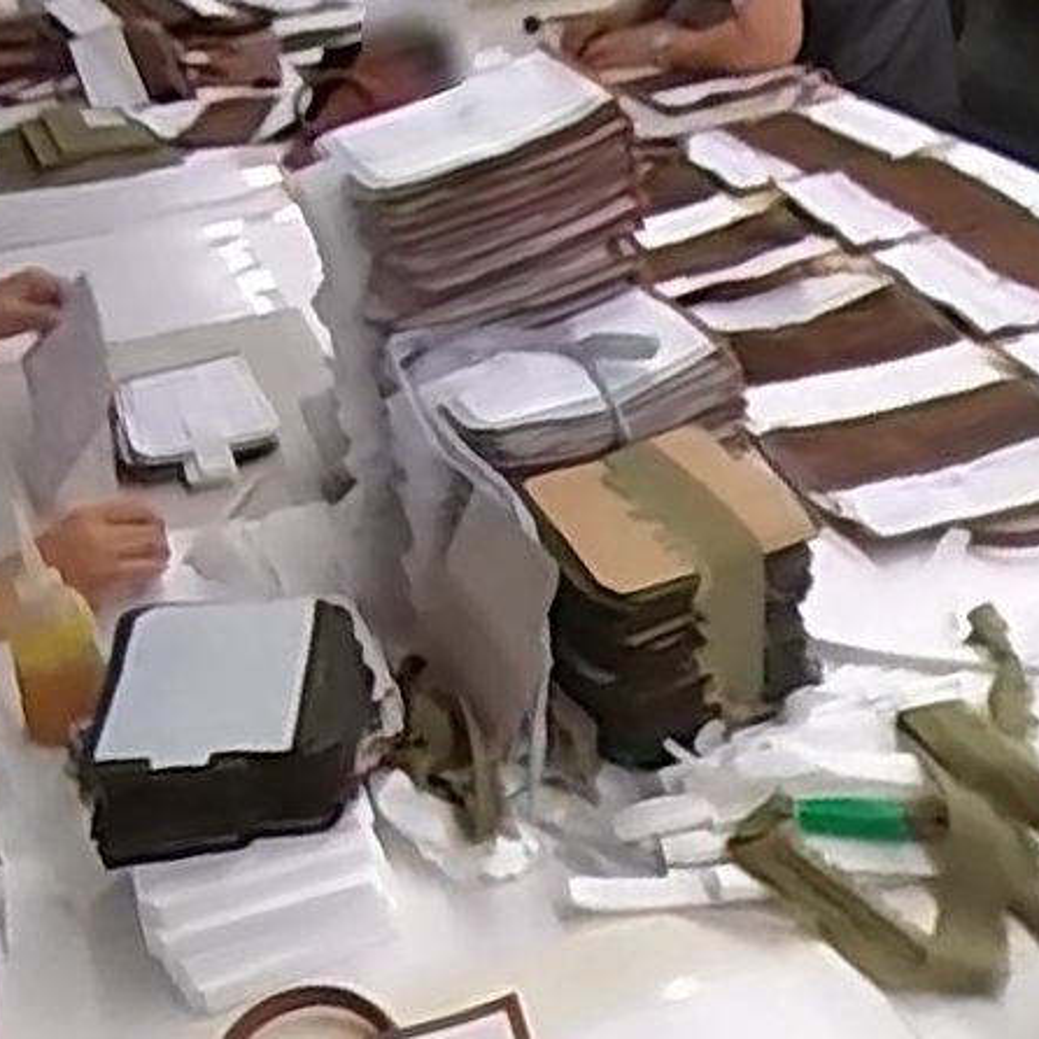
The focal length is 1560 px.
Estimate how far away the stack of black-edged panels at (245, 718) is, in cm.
90.7
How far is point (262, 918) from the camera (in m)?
0.833
